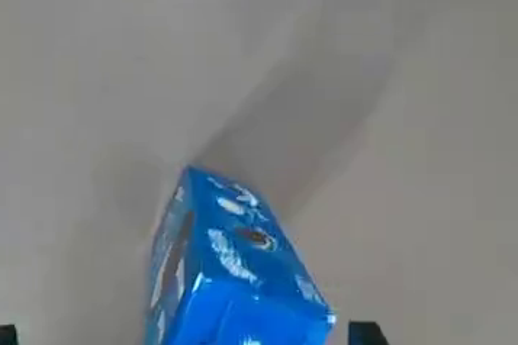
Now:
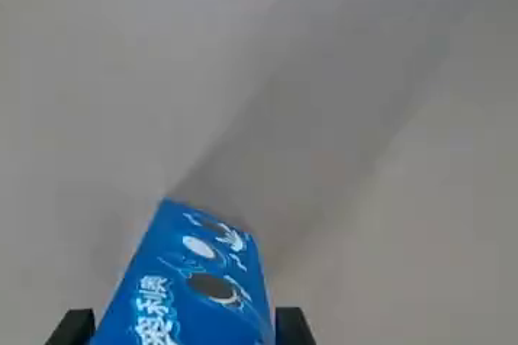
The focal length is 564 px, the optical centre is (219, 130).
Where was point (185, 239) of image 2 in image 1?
[219, 201]
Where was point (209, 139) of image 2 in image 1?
[221, 117]
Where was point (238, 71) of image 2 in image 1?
[242, 61]
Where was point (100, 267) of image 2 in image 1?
[138, 225]
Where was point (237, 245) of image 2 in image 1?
[253, 201]
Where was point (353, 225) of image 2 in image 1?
[339, 179]
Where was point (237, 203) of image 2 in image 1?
[246, 167]
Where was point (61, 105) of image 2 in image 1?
[99, 95]
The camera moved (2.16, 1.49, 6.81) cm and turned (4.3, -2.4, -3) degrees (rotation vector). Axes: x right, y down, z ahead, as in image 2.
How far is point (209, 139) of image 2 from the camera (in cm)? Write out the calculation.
Match in image 1: (221, 117)
Lens distortion: small
With the camera's turn undone = (221, 117) rotated by (-4.3, 2.4, 3) degrees = (244, 160)
Disparity in x = 244 - 209 = 35 px
Pixels from centre = 244 - 219 = 25 px
Depth = (focal length * move right - pixels from centre * move ahead) / disparity = (564 * 2.16 - 25 * 6.81) / 35 = (1218.24 - 170.25) / 35 = 1047.99 / 35 = 29.9 cm
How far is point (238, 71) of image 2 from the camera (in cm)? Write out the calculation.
Match in image 1: (242, 61)
Lens distortion: small
With the camera's turn undone = (242, 61) rotated by (-4.3, 2.4, 3) degrees = (268, 105)
Disparity in y = 105 - 71 = 34 px
Pixels from centre = 105 - 130 = -25 px
Depth = (focal length * move down - pixels from centre * move ahead) / disparity = (564 * 1.49 - (-25) * 6.81) / 34 = (840.36 - (-170.25)) / 34 = 1010.61 / 34 = 29.7 cm
